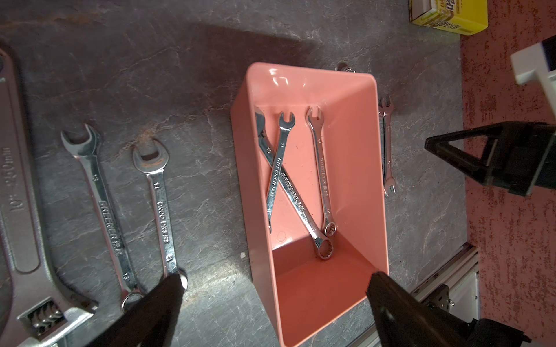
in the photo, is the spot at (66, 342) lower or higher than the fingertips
Lower.
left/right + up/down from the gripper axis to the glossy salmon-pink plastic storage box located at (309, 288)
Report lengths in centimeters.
4.3 cm to the right, then 14.6 cm down.
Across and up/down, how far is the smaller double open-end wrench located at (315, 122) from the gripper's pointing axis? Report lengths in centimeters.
5.7 cm to the right, then 2.2 cm up.
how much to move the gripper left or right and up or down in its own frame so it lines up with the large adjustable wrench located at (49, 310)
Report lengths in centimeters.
17.7 cm to the left, then 7.1 cm down.
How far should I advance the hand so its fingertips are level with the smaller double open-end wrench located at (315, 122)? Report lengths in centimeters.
About 21.5 cm.
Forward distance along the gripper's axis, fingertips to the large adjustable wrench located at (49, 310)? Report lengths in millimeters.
About 28 mm.
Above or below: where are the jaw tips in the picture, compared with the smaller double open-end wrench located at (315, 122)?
Below.
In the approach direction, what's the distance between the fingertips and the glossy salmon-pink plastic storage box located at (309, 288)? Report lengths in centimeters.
About 9.5 cm.
